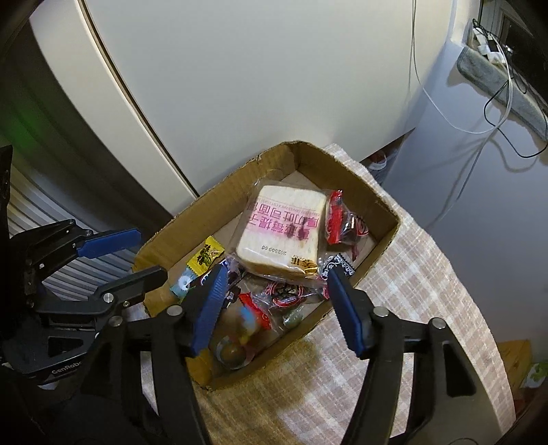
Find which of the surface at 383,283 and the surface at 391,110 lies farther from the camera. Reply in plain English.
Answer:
The surface at 391,110 lies farther out.
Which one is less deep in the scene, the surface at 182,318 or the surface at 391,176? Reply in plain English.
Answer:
It looks like the surface at 182,318 is nearer.
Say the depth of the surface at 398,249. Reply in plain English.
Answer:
Roughly 23.2 centimetres from the viewpoint.
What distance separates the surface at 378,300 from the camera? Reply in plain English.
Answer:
The depth is 20.9 centimetres.
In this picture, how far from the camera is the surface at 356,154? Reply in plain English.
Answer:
42.5 centimetres.
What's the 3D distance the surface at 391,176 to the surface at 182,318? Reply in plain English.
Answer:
It comes to 85.4 centimetres.
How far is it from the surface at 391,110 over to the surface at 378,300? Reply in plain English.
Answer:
Around 38.1 centimetres.
